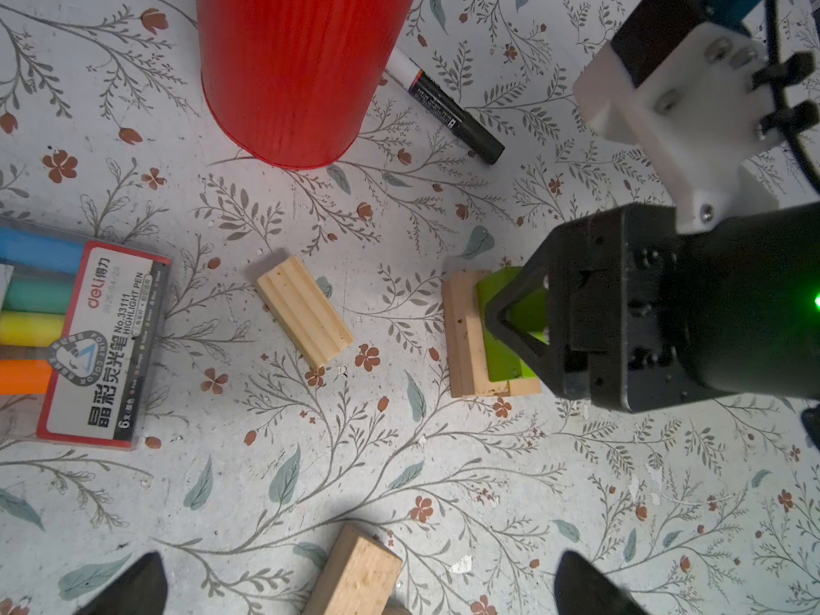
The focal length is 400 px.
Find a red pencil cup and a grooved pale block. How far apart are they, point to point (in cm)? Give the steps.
Red pencil cup: pixel (296, 80), depth ≈ 19.0 cm
Grooved pale block: pixel (304, 311), depth ≈ 23.1 cm
Offset across the image ≈ 10.0 cm
Depth offset = 23.1 - 19.0 = 4.1 cm
Distance = √(offset across the image² + depth offset²) = √(10.0² + 4.1²) = 10.8 cm
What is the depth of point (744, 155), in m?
0.145
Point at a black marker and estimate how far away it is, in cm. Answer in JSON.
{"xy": [447, 109], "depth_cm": 28.6}
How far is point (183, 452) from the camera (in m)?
0.213
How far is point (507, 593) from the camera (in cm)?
26.1
